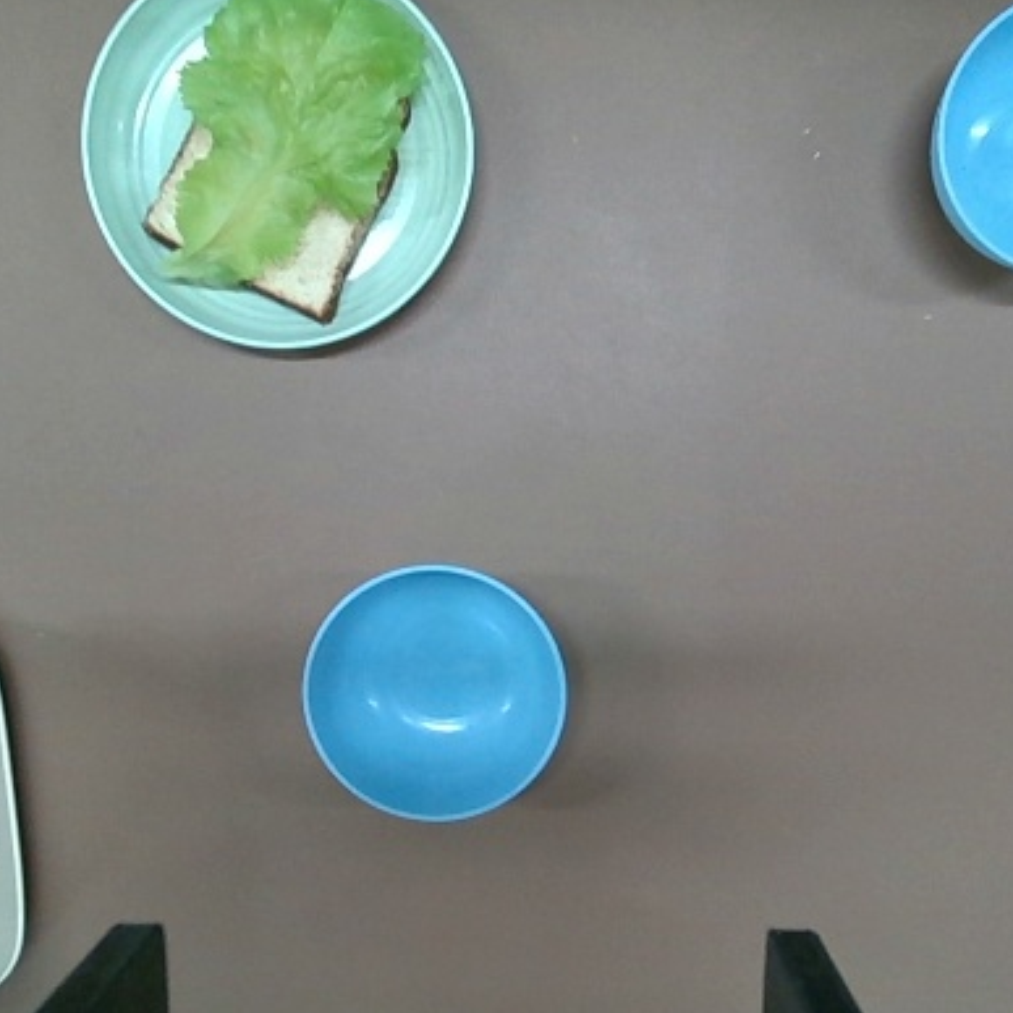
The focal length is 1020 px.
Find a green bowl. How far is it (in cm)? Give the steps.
Pixel: (134, 111)
Edges: (134, 3), (419, 288)
Apparent size = sqrt((419 - 134)^2 + (288 - 3)^2) = 403 px
True size: about 19.9 cm
Distance = focal length * true size / apparent size = 1020 * 19.9 / 403 = 50.4 cm
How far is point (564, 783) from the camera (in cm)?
57.7
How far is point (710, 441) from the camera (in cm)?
55.1
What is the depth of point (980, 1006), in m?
0.594
